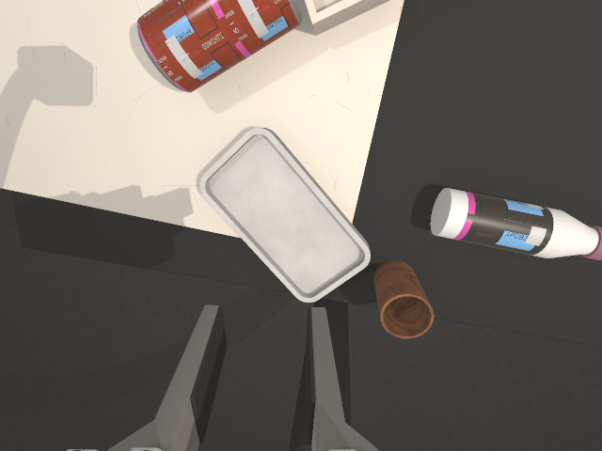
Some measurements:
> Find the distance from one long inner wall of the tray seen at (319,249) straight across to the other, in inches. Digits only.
3
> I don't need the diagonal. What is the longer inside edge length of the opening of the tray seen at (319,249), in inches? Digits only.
7
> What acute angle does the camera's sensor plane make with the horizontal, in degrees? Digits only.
19
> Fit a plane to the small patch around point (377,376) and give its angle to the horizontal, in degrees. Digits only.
0
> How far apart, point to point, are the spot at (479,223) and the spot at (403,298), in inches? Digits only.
5
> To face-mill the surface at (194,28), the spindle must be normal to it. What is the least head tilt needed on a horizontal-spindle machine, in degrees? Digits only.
77
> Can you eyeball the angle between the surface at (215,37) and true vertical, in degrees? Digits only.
56
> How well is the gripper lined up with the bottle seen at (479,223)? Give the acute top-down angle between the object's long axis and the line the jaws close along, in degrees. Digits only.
8
